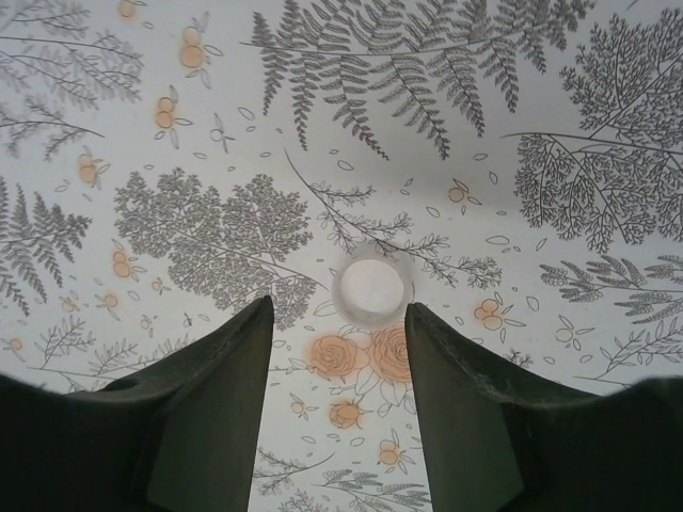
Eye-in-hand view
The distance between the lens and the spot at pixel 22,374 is 30 centimetres.
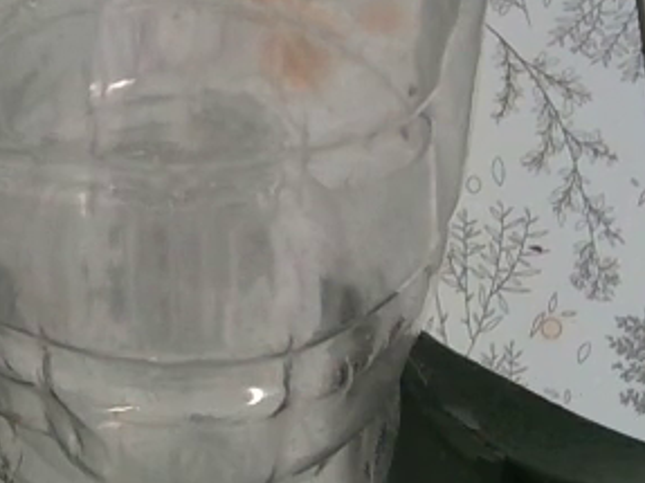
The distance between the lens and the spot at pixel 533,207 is 37 centimetres.
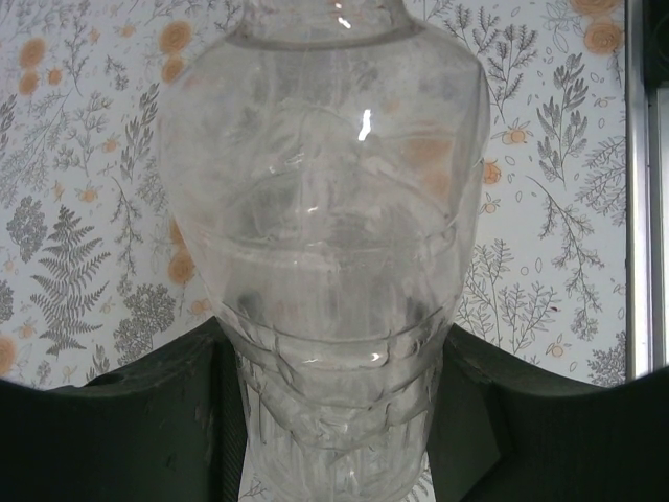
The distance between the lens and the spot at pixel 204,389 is 9 centimetres.
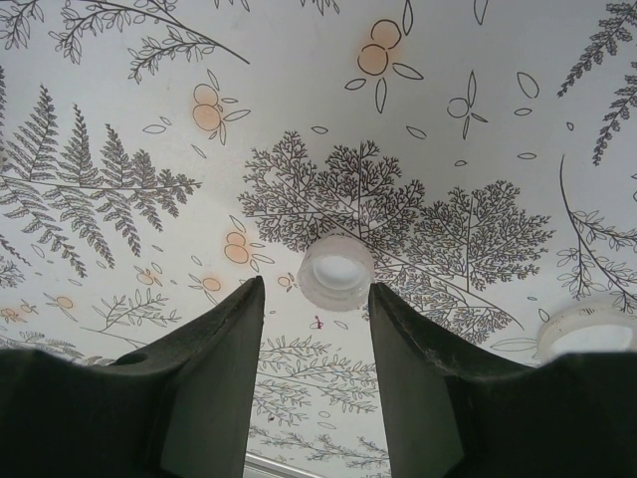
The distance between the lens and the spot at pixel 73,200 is 17 centimetres.
